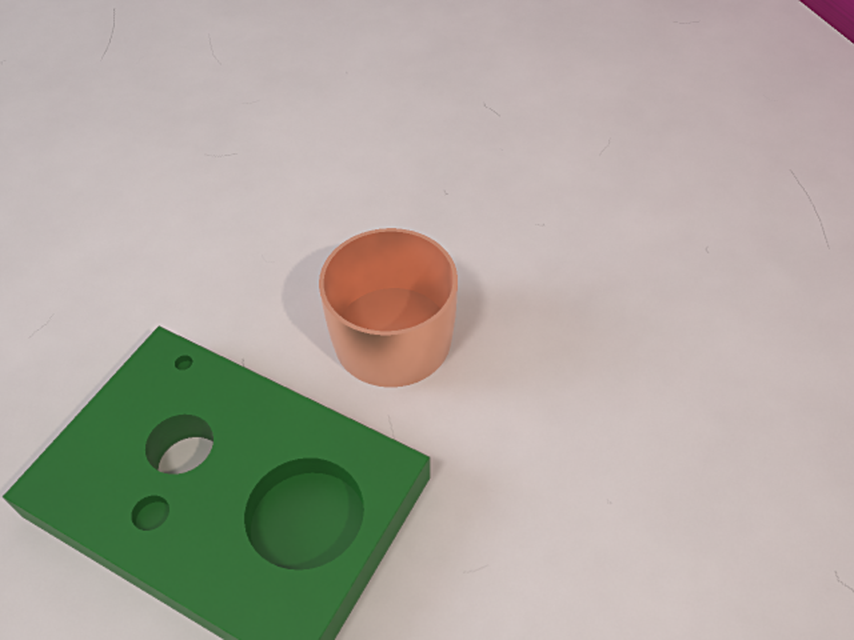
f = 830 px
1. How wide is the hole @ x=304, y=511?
5.1 centimetres
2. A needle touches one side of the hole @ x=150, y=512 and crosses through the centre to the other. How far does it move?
1.6 centimetres
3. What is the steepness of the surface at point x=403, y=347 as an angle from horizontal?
89°
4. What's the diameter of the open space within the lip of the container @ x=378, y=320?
6.2 centimetres
